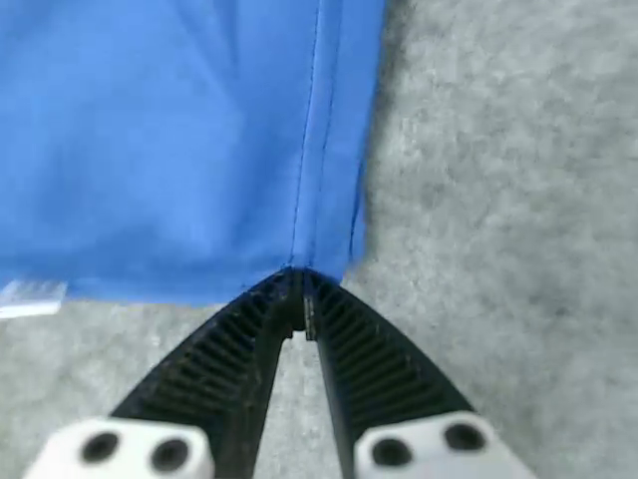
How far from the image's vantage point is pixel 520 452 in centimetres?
17.5

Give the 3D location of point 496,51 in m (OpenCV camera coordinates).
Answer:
(0.050, -0.050, 0.125)

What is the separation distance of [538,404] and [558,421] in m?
0.012

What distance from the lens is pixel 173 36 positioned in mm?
121

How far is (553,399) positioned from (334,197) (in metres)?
0.112

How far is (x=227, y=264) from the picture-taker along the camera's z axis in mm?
143

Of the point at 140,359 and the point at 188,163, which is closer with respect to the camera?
the point at 188,163

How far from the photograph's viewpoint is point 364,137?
0.427 ft

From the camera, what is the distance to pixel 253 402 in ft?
0.309

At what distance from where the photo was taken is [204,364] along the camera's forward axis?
3.77 inches

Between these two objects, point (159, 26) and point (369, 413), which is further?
point (159, 26)

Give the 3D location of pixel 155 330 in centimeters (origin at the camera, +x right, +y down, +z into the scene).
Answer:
(-5.5, 3.4, 15.7)

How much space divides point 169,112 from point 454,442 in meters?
0.107

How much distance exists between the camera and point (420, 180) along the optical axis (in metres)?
0.137

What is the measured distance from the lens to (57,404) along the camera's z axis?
0.170 m

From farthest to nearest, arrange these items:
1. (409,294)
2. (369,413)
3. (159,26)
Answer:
(409,294), (159,26), (369,413)

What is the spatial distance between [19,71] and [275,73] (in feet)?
0.231
